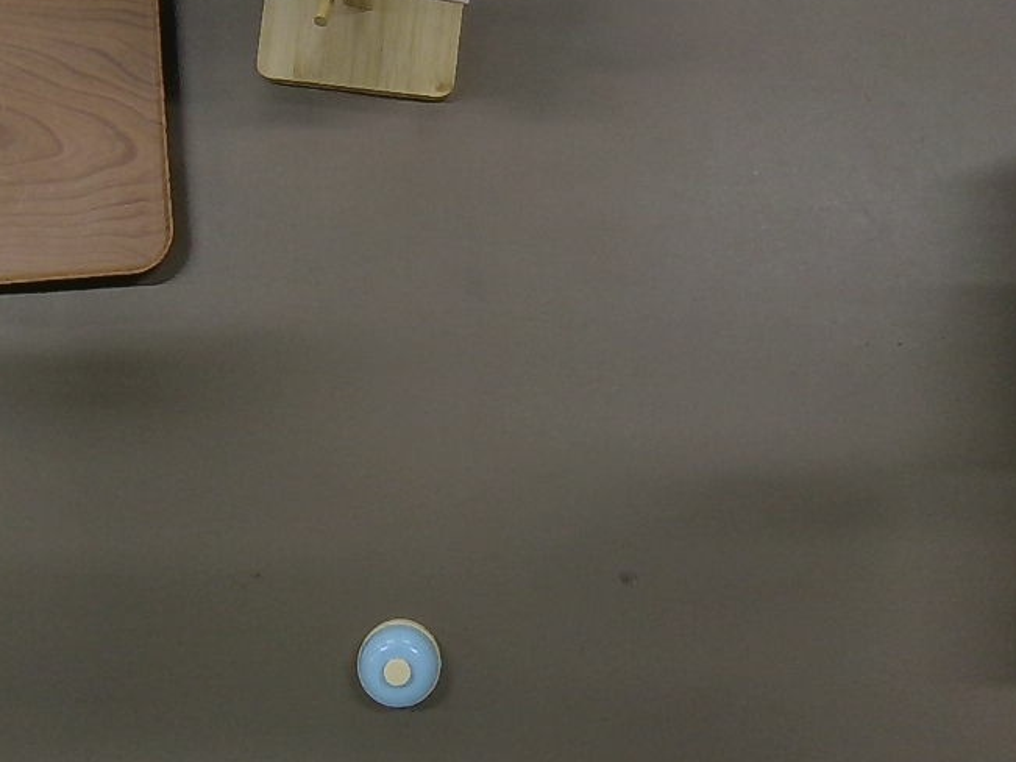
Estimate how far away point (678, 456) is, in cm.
84.7
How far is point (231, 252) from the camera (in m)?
0.85
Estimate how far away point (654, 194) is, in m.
0.87
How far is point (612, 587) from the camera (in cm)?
83.7
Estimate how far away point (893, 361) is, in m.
0.85
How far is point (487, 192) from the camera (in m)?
0.86
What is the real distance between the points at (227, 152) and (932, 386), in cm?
59.5
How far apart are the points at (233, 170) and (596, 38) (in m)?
0.32
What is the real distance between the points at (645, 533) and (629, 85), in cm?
36.2
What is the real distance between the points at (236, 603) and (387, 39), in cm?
46.6
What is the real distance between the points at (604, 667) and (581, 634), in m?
0.03
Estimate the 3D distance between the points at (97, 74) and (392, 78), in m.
0.24
